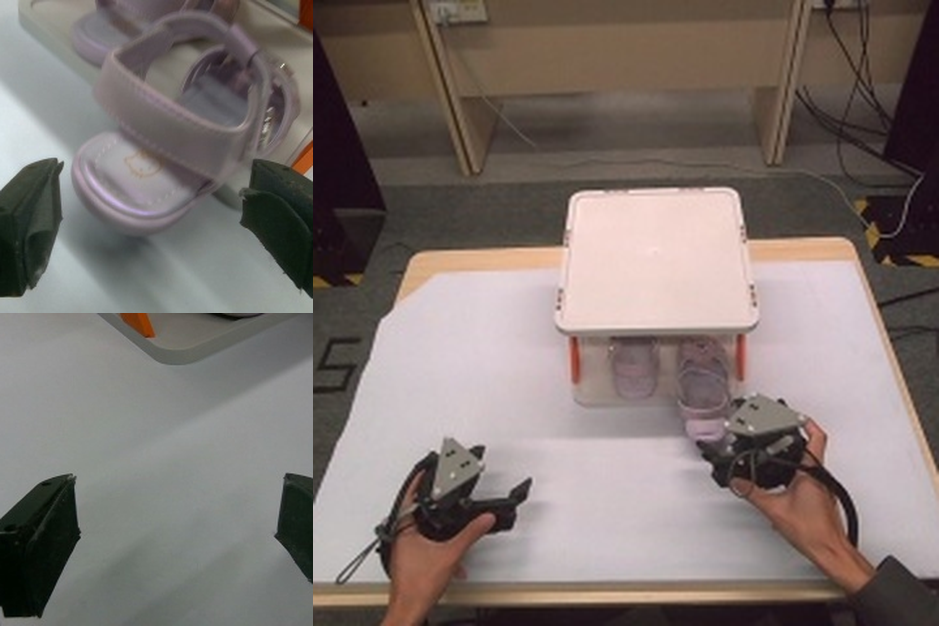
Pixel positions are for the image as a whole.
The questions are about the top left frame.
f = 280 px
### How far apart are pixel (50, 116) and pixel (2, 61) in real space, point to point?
Around 0.059 m.

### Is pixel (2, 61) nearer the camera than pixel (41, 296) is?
no

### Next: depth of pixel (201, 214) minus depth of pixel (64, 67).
Roughly -0.038 m.

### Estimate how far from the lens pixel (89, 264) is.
0.128 m from the camera.

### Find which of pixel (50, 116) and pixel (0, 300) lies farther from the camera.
Farther: pixel (50, 116)

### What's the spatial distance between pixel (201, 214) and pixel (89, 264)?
Best guess: 0.067 m.

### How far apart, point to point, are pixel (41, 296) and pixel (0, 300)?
My estimate is 0.024 m.

